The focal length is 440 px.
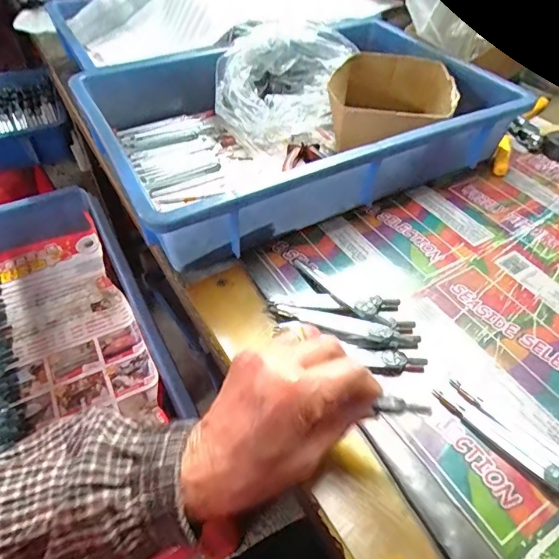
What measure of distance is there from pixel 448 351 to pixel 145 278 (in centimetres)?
93.9

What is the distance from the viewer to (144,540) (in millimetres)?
223

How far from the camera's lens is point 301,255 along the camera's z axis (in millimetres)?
410

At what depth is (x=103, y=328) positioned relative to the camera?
0.551 m

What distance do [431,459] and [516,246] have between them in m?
0.243

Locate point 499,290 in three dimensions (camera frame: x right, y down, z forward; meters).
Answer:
(0.195, 0.010, 0.385)

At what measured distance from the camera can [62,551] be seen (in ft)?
0.696

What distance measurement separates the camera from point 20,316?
56.3 cm

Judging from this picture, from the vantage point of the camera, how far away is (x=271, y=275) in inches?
15.30

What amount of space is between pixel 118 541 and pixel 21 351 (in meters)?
0.387

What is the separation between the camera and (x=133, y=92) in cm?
51.9

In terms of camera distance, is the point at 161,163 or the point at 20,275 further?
the point at 20,275

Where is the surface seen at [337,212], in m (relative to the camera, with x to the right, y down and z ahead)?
(0.059, -0.068, 0.441)

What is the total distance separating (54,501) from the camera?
0.231 m

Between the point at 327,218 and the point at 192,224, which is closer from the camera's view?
the point at 192,224

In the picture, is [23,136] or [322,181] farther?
[23,136]

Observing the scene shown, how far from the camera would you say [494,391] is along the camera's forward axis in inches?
12.53

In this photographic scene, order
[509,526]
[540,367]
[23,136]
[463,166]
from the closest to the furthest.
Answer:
[509,526], [540,367], [463,166], [23,136]

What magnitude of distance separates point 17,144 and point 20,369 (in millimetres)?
435

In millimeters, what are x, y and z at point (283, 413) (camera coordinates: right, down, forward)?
(2, 66, 215)

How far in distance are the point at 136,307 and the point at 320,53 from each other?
394 millimetres

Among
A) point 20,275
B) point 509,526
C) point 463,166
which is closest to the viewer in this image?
point 509,526

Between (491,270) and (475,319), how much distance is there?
65 millimetres
